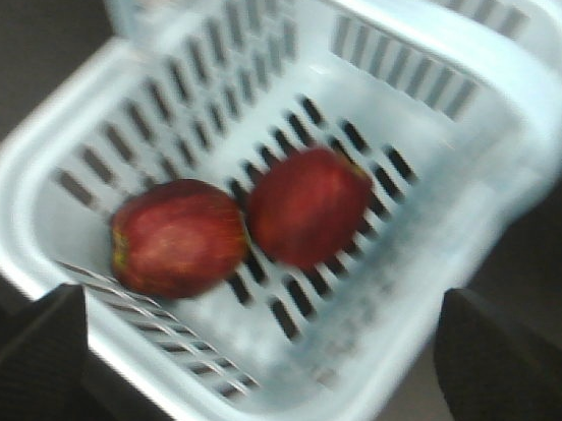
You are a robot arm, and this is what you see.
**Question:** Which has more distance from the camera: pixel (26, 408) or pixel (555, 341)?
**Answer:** pixel (555, 341)

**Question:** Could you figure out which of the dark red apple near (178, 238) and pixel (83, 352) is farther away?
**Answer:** dark red apple near (178, 238)

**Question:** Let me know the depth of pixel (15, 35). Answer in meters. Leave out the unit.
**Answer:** 0.431

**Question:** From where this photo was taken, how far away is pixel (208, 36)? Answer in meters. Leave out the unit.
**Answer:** 0.270

